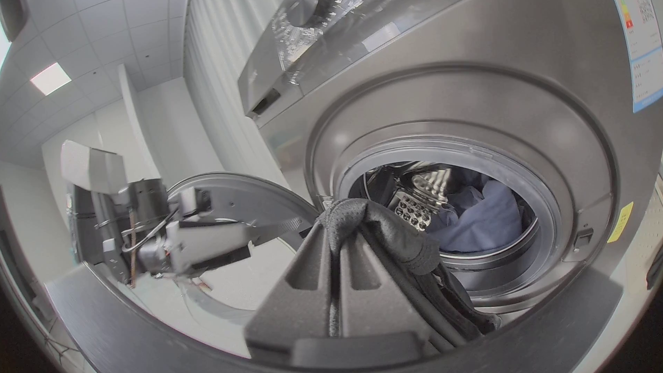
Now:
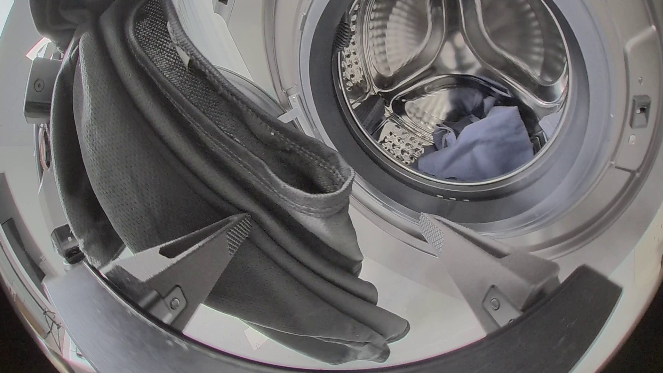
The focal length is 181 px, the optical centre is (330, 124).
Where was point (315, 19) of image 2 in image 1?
[359, 172]
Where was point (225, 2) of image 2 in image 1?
[259, 113]
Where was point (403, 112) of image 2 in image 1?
[411, 185]
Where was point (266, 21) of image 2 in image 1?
[308, 151]
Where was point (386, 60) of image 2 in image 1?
hidden
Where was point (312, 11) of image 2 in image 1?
[357, 167]
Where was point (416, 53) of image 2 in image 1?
hidden
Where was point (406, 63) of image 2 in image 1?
hidden
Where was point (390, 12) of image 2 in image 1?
hidden
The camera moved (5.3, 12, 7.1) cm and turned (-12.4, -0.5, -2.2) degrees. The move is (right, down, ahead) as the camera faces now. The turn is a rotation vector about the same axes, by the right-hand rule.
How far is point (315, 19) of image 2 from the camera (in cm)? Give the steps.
Match in image 1: (359, 172)
Lens distortion: too large to triangulate
Estimated depth ~ 16.8 cm
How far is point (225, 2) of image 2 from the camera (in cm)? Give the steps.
Match in image 1: (259, 113)
Lens distortion: too large to triangulate
Estimated depth ~ 25.9 cm
